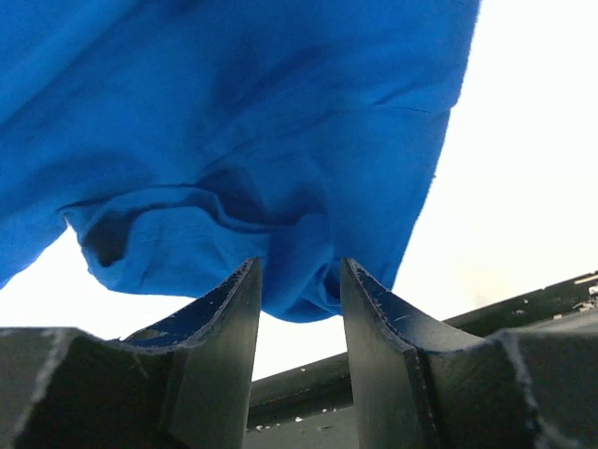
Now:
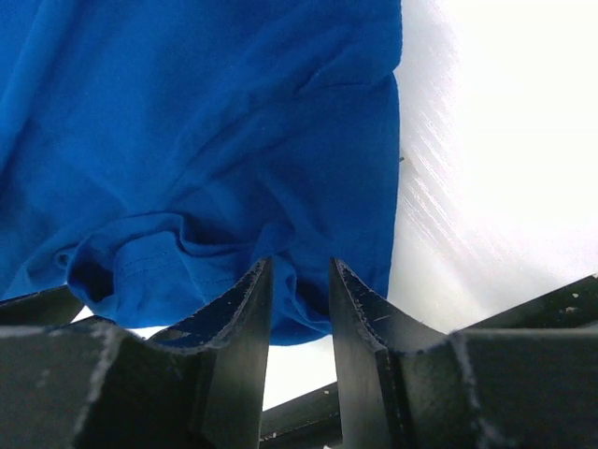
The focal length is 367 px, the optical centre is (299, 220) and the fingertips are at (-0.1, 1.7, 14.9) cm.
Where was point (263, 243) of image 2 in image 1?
[300, 230]
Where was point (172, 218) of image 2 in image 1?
[203, 194]
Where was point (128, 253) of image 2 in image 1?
[145, 222]
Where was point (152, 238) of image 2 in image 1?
[176, 210]
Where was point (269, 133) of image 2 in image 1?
[325, 136]
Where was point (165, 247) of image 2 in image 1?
[189, 221]
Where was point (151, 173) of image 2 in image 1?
[189, 152]
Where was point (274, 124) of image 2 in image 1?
[331, 131]
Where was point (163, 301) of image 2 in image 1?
[173, 272]
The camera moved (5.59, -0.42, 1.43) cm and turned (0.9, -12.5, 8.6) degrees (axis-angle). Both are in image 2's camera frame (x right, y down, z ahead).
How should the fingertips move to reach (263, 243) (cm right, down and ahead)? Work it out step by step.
Match in image 1: (300, 230)
Lens distortion: small
With the camera's turn undone = (300, 230) rotated by (-0.9, 12.5, -8.6) degrees = (383, 230)
Parallax in x = 383 − 263 = 120 px
Pixels from centre = 383 − 299 = 84 px
Depth = (focal length × move right − pixels from centre × move ahead) / parallax = (367 × 5.59 − 84 × 1.43) / 120 = (2051.53 − 120.12) / 120 = 1931.41 / 120 = 16.1 cm
Right of the camera = (x − centre x) × depth / focal length = (263 − 299) × 16.1 / 367 = -1.6 cm
Down from the camera = (y − centre y) × depth / focal length = (243 − 220) × 16.1 / 367 = 1.0 cm
From the fingertips = (right, down, depth) − fingertips = (-1.6, 1.0, 16.1) − (-0.1, 1.7, 14.9) = (-1.5, -0.7, 1.2) cm
Is that point where the fingertips would close? maybe
